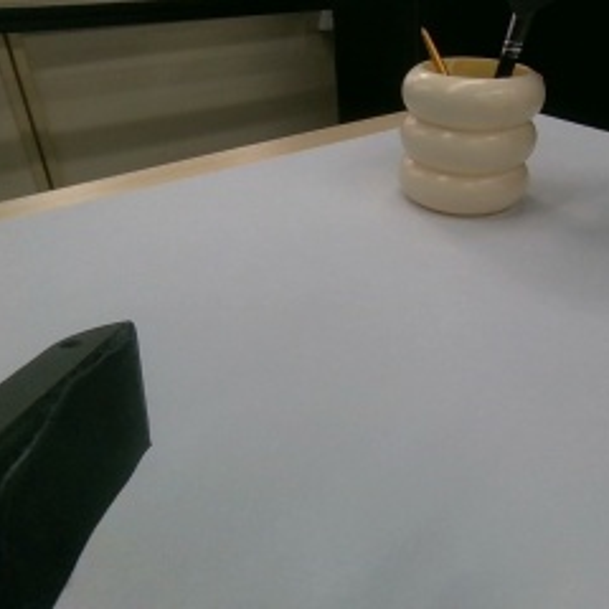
> What's the range from the camera to the cream ribbed holder (mm)?
378
> How far should the jaws open to grab the cream ribbed holder (mm)?
98
